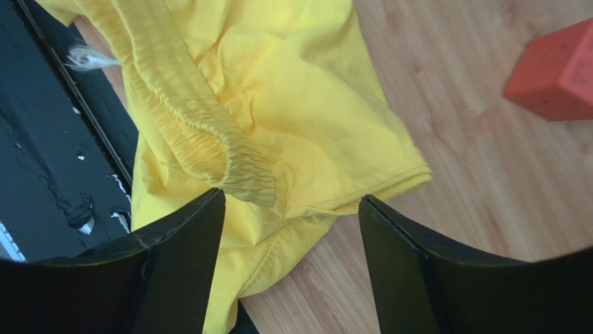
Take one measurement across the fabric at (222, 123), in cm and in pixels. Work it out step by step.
True span ≈ 22.6 cm
Endpoints: (134, 165), (368, 56)
Apparent span = √((368 - 134)² + (165 - 56)²) = 258 px
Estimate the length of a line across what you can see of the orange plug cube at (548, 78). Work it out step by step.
True span ≈ 7.6 cm
Endpoints: (548, 34), (548, 120)
Apparent span = 120 - 34 = 86 px
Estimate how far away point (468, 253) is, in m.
0.07
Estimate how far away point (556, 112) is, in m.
0.26
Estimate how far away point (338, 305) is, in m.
0.30
